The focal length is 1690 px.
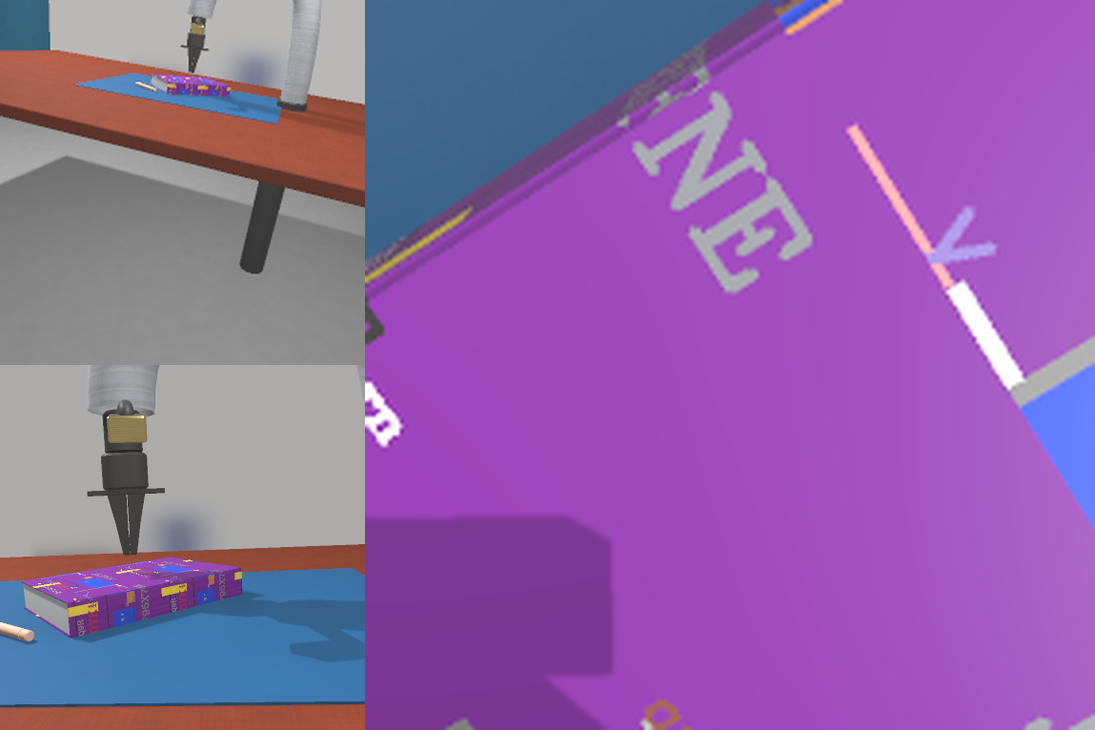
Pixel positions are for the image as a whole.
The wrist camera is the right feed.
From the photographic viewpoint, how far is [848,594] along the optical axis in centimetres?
14.8

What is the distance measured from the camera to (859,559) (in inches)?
5.80

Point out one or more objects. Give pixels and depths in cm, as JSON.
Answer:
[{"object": "book", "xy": [917, 544], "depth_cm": 14.7}]

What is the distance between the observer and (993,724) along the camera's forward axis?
0.152 metres

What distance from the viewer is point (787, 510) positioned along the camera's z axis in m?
0.146

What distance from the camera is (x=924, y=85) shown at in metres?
0.137
